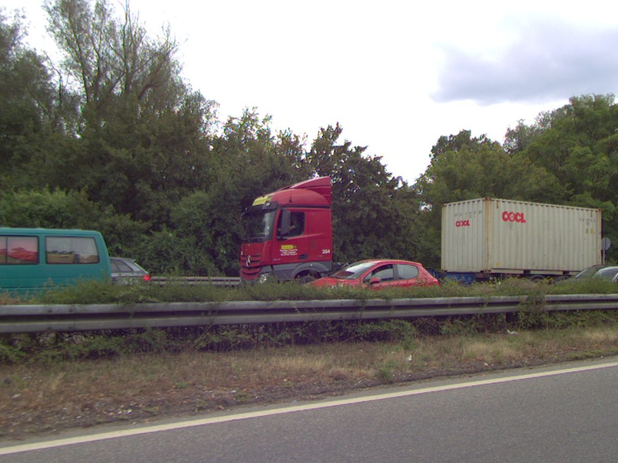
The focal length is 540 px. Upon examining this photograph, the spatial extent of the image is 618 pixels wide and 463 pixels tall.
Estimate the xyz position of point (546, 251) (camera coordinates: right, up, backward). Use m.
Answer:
(8.99, -0.74, -20.67)

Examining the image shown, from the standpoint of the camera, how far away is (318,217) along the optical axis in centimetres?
1627

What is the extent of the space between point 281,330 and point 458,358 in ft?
8.02

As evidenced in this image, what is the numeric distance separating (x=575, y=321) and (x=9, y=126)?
31.0 metres

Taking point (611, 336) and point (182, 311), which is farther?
point (611, 336)

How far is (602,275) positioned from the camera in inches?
463

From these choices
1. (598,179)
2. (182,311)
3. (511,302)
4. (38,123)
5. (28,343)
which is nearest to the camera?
(28,343)

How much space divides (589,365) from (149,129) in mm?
23981

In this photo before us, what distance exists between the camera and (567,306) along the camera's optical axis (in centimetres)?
1094

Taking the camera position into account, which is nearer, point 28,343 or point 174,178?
point 28,343

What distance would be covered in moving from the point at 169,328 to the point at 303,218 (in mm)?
9358

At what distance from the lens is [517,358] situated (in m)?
7.24

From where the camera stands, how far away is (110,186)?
26.2 m

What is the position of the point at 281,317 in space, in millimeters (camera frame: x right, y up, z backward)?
(-401, -1168, -7579)

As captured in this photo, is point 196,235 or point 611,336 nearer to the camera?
point 611,336

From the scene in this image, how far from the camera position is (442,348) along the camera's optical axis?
7.78 meters

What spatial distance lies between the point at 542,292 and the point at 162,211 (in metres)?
20.3

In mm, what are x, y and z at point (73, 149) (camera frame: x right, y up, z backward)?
(-11256, 3729, -25576)

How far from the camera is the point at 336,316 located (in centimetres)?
798

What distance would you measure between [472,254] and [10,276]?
15.1 metres

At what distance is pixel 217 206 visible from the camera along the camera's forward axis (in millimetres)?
25789

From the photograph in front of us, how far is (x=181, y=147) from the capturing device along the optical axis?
1275 inches

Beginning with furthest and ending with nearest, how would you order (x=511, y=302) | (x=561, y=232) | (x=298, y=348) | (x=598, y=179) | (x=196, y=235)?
1. (x=598, y=179)
2. (x=196, y=235)
3. (x=561, y=232)
4. (x=511, y=302)
5. (x=298, y=348)
